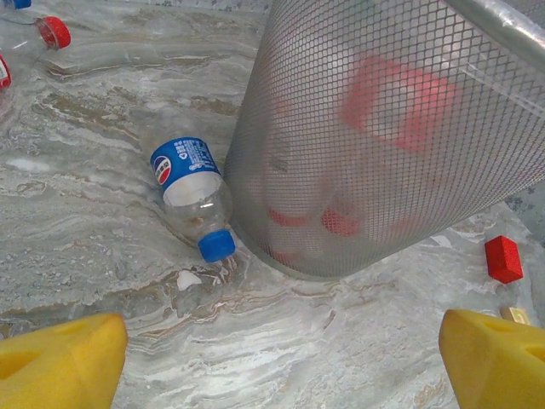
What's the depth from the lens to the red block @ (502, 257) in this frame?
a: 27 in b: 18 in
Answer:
b: 18 in
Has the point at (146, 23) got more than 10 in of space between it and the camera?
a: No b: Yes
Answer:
b: Yes
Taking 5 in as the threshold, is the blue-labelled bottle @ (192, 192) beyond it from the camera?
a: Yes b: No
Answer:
a: Yes
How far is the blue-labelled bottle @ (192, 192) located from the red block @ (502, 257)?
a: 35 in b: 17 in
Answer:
b: 17 in
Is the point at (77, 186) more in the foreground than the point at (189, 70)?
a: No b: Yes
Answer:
b: Yes
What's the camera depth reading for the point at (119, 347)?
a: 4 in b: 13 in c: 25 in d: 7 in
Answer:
a: 4 in
